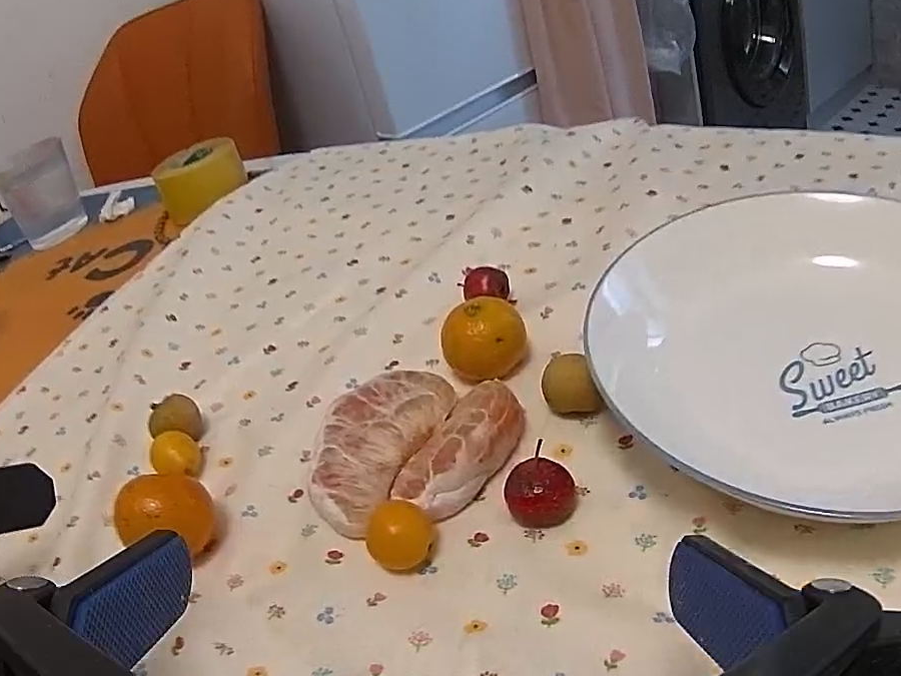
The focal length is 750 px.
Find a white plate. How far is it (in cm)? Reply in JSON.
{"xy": [825, 356], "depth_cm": 29.2}
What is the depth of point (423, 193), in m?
0.54
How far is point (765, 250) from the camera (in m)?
0.34
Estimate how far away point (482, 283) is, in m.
0.39
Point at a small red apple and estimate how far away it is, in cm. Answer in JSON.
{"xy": [542, 492], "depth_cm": 26.3}
